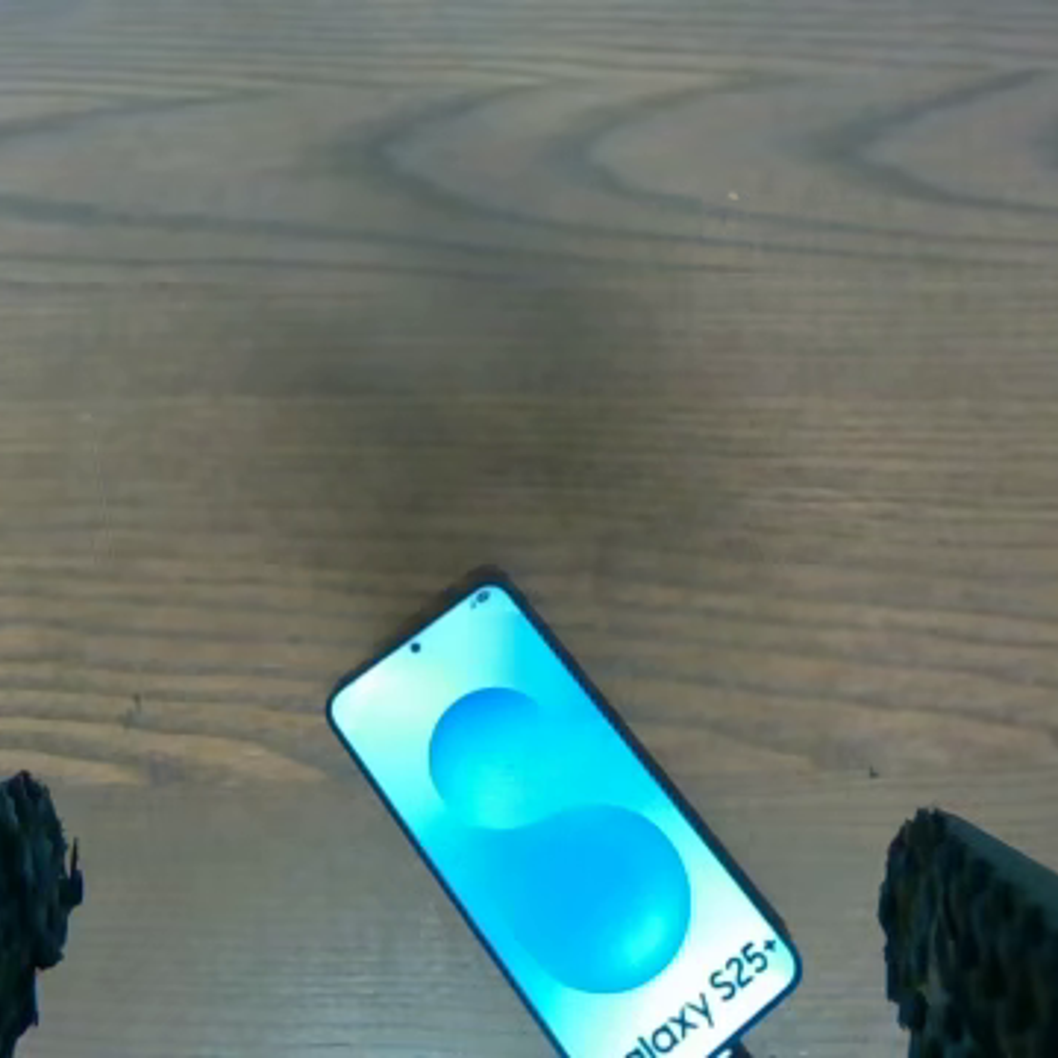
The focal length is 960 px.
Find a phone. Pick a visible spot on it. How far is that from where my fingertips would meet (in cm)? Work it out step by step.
Where the fingertips would meet: pixel (465, 867), depth ≈ 9.5 cm
Phone: pixel (627, 927), depth ≈ 28.8 cm
Ahead = object depth - fingertip depth = 28.8 - 9.5 = 19.3 cm
Right of the fingertips ≈ 4.7 cm
Down from the fingertips ≈ 8.6 cm
Distance = √(ahead² + right² + down²) = √(19.3² + 4.7² + 8.6²) = 21.6 cm
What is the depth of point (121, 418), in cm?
36.0
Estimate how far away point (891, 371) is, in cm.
35.8
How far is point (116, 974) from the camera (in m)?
0.296
